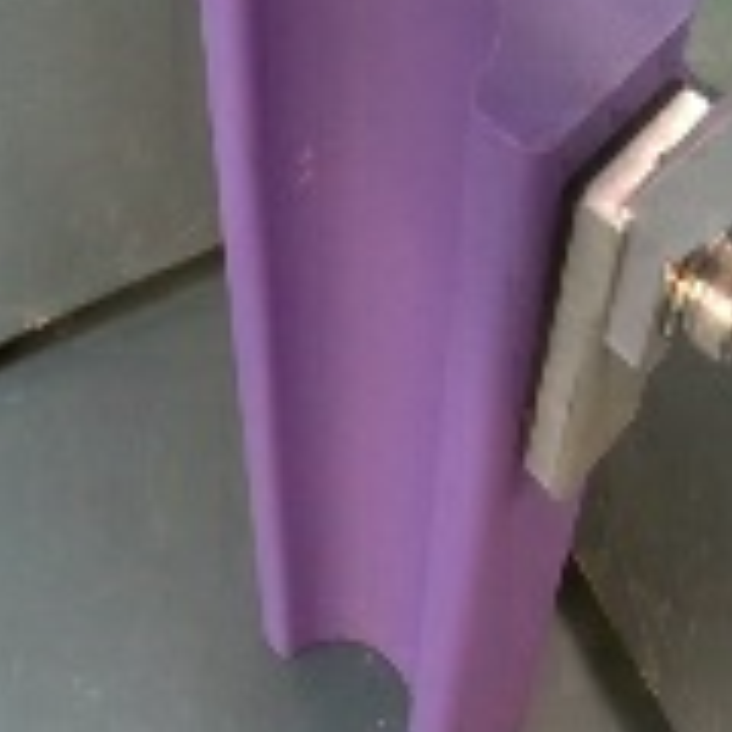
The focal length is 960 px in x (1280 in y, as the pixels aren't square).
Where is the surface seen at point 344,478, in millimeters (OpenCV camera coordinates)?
(-4, 18, 198)

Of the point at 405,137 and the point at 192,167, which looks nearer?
the point at 405,137

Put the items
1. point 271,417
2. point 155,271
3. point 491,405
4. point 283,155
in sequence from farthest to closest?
point 155,271, point 271,417, point 283,155, point 491,405

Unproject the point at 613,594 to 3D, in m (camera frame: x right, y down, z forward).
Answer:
(0.060, 0.042, 0.229)

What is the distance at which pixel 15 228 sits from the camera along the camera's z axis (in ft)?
0.90

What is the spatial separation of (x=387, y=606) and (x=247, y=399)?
0.192ft

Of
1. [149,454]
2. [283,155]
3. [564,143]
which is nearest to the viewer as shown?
[564,143]

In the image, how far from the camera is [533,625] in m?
0.19

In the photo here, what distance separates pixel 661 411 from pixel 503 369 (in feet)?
0.40

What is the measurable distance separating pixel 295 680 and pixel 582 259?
145 mm

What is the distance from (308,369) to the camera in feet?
0.58

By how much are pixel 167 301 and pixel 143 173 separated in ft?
0.10

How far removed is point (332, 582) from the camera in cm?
22.3

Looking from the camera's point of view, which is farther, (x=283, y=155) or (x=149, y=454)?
(x=149, y=454)

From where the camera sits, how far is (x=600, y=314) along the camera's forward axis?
11.3 cm

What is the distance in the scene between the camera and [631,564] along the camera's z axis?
228 millimetres

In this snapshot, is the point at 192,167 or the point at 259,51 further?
the point at 192,167

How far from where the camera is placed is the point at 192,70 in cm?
28.8

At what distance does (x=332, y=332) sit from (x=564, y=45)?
0.07 m

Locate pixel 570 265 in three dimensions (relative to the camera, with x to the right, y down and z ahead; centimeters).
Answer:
(2.4, -0.9, 11.3)

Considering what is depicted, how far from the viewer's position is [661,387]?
232mm

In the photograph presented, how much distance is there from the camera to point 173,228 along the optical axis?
0.29 m

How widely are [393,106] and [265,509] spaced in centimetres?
8.4
